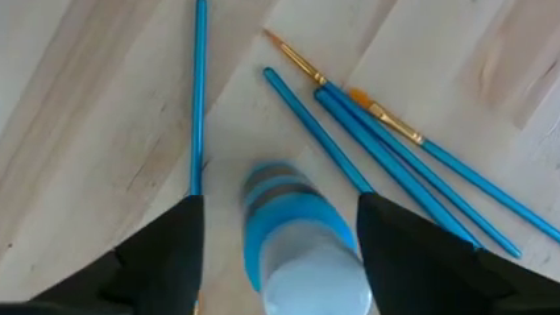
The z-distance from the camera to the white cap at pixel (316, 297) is 98 mm.
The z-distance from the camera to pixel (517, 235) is 221 mm.
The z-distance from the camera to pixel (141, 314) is 63 mm.
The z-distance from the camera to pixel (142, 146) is 189 mm.
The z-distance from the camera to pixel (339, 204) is 206 mm.
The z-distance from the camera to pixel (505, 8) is 205 mm.
